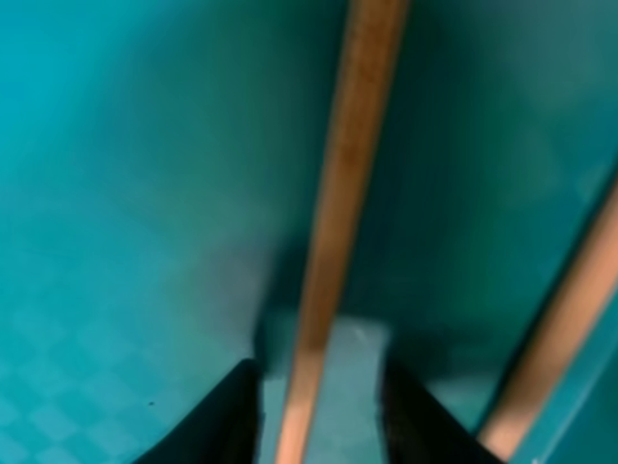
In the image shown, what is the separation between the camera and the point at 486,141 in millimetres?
74

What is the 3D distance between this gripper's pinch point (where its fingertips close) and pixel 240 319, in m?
0.023

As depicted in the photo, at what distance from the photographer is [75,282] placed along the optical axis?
0.330 feet

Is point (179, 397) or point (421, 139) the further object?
point (179, 397)

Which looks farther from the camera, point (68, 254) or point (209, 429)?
point (68, 254)

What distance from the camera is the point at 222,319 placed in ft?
0.321

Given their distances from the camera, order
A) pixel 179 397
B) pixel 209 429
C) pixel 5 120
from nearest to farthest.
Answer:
1. pixel 209 429
2. pixel 5 120
3. pixel 179 397

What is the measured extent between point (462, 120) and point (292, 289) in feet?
0.158

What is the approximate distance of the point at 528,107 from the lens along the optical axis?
0.071 meters

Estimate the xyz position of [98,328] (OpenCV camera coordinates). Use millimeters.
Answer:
(-52, 24, 105)

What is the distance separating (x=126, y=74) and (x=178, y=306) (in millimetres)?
51

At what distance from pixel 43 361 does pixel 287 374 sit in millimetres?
68

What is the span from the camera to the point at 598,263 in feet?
0.261

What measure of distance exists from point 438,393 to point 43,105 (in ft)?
0.352

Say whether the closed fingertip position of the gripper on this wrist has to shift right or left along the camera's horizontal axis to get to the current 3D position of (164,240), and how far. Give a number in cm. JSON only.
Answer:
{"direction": "left", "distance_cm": 3.4}

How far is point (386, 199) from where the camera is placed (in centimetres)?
8.1

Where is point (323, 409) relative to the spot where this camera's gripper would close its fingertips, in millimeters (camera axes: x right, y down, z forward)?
(2, 10, 10)

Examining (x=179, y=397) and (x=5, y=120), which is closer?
(x=5, y=120)

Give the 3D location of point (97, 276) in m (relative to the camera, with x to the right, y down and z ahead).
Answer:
(-0.050, 0.010, 0.099)

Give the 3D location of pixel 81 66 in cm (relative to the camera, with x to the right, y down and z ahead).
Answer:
(-4.3, -3.1, 8.0)

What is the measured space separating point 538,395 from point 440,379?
0.86 inches

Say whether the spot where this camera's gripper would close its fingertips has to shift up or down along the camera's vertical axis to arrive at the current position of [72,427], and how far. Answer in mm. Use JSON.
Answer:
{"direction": "down", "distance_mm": 23}

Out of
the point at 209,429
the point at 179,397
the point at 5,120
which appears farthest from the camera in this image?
the point at 179,397

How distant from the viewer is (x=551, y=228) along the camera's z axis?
0.260ft

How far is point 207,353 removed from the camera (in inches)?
4.04

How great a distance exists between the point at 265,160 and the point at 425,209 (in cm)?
3.2

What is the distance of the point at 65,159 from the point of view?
8.8 centimetres
